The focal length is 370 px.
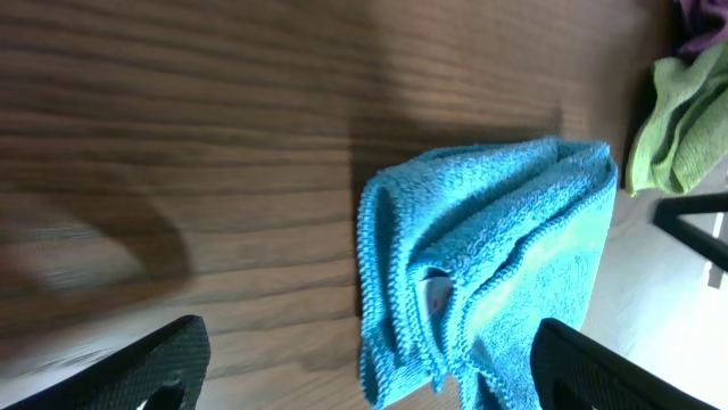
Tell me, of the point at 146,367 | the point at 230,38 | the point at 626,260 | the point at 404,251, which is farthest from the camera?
the point at 626,260

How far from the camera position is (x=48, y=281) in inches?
3.40

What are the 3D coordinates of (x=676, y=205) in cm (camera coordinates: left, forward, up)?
(-19.2, 22.6, 0.0)

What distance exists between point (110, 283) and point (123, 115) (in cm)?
4.3

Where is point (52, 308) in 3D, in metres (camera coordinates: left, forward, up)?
(0.075, 0.088, -0.025)

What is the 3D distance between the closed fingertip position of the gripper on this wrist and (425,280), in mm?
44

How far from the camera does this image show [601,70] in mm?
259

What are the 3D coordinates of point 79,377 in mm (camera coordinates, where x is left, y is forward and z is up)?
(49, 62, -29)

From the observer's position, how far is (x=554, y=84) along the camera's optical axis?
0.724 ft

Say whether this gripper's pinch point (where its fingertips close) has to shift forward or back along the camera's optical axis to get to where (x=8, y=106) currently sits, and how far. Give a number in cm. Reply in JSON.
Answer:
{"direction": "back", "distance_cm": 1.8}

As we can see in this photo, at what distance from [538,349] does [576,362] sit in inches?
0.67

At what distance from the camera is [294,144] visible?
120 millimetres

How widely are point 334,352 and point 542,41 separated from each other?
19.4cm

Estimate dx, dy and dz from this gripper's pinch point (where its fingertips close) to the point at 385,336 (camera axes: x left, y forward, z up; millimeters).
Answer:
(-8, 49, -17)

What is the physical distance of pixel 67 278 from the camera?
0.088 meters

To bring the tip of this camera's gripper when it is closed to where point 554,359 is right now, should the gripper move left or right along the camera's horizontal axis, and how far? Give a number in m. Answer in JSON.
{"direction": "right", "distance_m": 0.044}

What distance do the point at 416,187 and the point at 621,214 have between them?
0.301 metres

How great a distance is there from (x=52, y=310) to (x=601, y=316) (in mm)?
412

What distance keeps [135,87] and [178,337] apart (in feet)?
0.201

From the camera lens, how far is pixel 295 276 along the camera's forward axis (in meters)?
0.130

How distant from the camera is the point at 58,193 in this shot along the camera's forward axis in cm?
8.5

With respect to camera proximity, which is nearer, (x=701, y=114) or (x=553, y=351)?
(x=553, y=351)

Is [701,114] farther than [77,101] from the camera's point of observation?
Yes

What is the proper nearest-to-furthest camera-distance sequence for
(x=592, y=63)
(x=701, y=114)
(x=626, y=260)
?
1. (x=592, y=63)
2. (x=701, y=114)
3. (x=626, y=260)

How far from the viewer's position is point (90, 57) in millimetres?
84

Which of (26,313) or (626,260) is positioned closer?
(26,313)

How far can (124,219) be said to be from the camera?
94 millimetres
